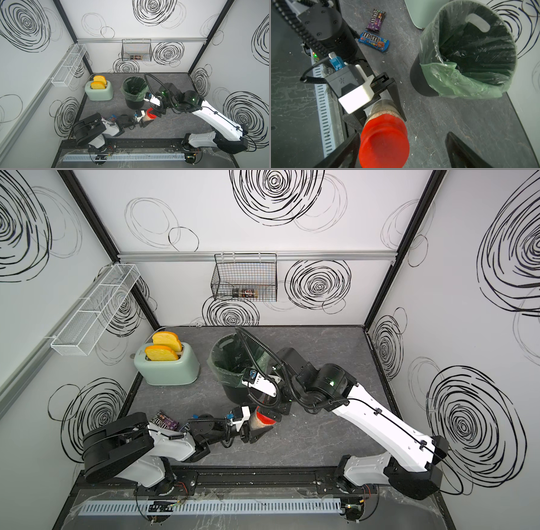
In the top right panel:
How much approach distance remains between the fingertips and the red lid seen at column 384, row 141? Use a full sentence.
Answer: Looking down the gripper's axis, the fingertips are behind the red lid seen at column 384, row 141 by 0.011 m.
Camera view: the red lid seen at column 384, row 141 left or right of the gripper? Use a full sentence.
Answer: To reach the red lid seen at column 384, row 141, the hand has to go left.
